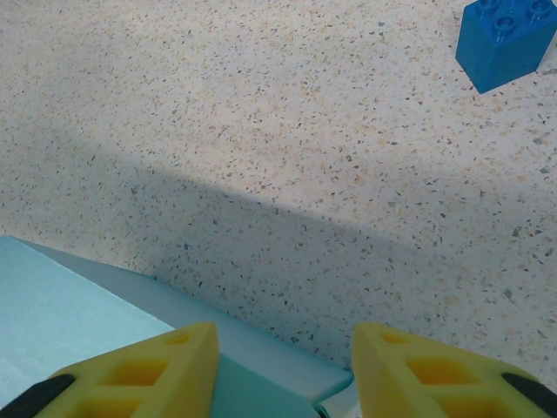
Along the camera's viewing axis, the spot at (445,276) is 176 millimeters out.
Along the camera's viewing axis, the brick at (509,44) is 167 millimeters out.
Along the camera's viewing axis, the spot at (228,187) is 238 millimeters out.
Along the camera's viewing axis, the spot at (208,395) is 84 millimeters out.
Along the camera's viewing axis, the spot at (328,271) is 197 millimeters out.
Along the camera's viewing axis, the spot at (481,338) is 162 millimeters out.
